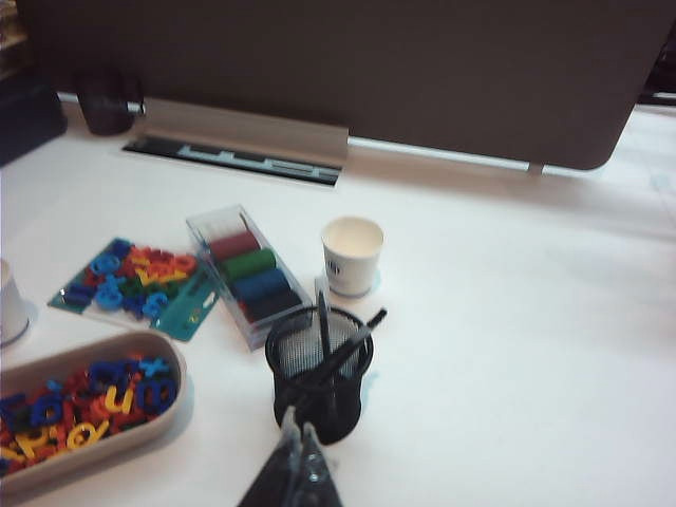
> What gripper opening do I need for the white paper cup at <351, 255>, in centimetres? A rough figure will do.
6 centimetres or so.
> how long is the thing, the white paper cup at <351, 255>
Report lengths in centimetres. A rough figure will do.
close to 10 centimetres
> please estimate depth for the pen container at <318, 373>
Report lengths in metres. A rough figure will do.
0.42 metres, roughly.
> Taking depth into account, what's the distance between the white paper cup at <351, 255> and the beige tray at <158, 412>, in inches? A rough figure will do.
Around 10 inches.
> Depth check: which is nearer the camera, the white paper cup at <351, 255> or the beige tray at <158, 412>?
Pretty sure it's the beige tray.
